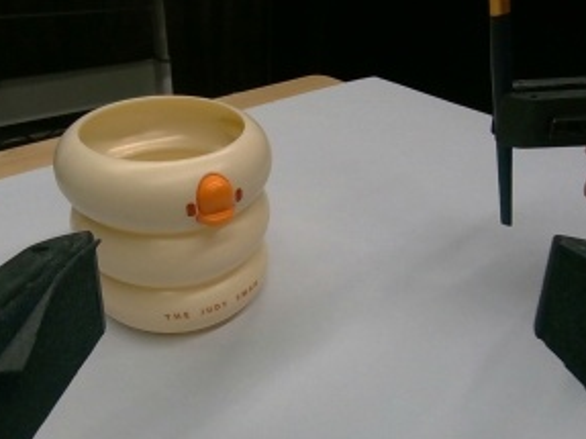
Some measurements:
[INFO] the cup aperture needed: 9 centimeters
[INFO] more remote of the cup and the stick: the stick
